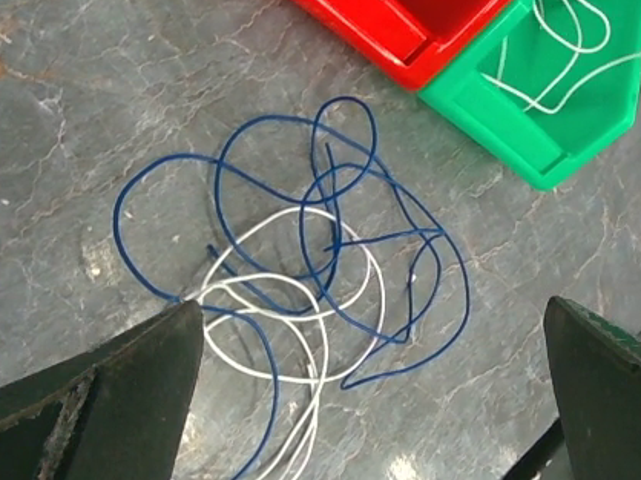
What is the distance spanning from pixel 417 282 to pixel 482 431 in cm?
10.8

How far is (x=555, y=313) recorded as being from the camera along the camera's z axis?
5.34 inches

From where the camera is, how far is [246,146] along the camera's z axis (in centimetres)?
27.6

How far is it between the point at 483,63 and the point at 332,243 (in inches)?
6.44

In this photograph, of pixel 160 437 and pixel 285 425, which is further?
pixel 285 425

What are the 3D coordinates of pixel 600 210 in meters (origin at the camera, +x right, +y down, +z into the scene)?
(0.221, -0.023, 0.455)

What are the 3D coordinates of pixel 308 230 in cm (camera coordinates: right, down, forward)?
(-0.5, -0.4, 29.4)

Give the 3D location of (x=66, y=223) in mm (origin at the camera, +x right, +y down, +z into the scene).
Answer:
(-93, -6, 232)

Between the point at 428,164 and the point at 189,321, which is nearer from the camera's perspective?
the point at 189,321

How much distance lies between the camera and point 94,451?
9.7 cm

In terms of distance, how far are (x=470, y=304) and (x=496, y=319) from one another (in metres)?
0.028

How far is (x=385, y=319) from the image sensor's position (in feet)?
1.054

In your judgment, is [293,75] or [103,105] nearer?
[103,105]

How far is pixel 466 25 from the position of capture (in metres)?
0.277

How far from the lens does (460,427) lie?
35.2 cm

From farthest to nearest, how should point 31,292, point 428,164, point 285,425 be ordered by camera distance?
1. point 428,164
2. point 285,425
3. point 31,292

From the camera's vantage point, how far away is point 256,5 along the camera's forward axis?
0.926 feet

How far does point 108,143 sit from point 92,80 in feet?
0.080

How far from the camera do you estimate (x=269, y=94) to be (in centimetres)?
28.4

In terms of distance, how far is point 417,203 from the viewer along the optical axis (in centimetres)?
32.5

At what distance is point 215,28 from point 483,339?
236 millimetres

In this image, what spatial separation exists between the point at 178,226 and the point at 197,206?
0.47 inches

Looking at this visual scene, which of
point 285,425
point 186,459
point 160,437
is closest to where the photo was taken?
point 160,437
